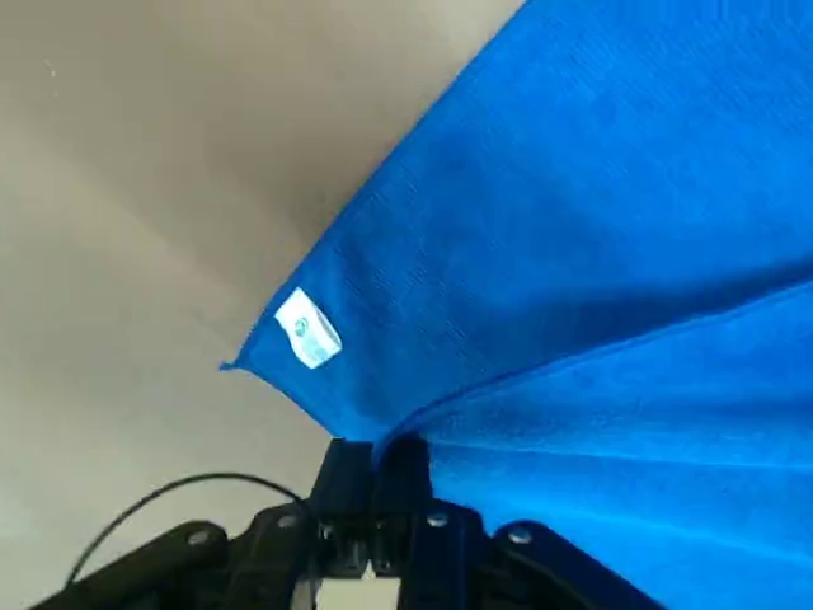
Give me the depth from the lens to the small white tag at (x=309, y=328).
around 23.8 centimeters
